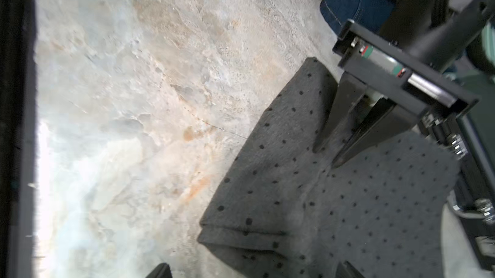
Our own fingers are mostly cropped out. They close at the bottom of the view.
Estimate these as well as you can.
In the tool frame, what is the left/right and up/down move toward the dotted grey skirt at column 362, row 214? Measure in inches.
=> Go 4.7 in right and 2.2 in down.
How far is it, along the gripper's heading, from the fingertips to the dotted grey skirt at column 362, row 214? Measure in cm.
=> The dotted grey skirt at column 362, row 214: 10.5 cm.
